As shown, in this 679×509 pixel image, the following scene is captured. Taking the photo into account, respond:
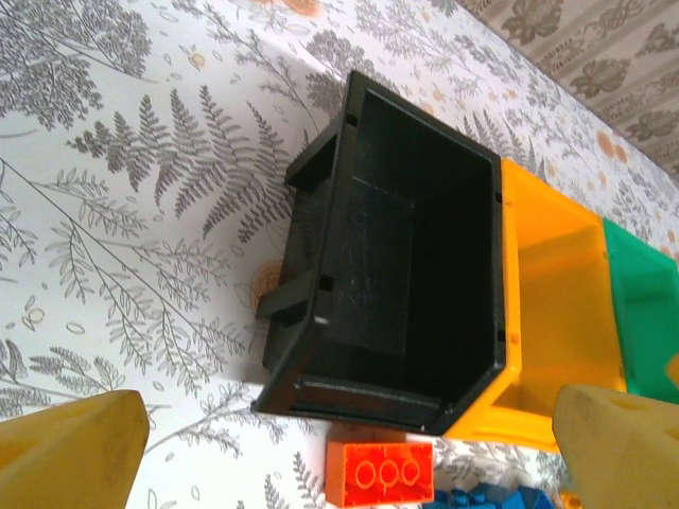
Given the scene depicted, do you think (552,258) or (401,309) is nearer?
(401,309)

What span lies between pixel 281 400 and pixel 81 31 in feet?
0.762

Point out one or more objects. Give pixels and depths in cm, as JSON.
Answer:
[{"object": "orange bin", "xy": [552, 297], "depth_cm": 33.7}, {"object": "black bin", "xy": [403, 265], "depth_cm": 30.6}]

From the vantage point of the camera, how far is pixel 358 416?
8.71 inches

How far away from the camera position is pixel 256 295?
243 millimetres

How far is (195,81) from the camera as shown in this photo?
0.857ft

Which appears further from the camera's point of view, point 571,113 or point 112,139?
point 571,113

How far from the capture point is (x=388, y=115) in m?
0.240

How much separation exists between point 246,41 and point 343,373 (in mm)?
237

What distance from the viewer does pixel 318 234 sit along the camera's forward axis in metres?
0.215

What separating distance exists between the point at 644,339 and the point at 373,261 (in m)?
0.278

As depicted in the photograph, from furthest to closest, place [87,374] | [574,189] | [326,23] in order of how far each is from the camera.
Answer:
[574,189] > [326,23] > [87,374]

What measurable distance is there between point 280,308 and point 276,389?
3.8 cm

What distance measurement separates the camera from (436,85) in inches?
15.48

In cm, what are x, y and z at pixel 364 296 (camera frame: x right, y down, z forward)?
(1.4, 2.8, 28.0)

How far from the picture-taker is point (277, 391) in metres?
0.190

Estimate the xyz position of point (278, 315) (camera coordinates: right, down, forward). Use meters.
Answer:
(-0.033, 0.031, 0.212)

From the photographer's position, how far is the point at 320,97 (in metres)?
0.313
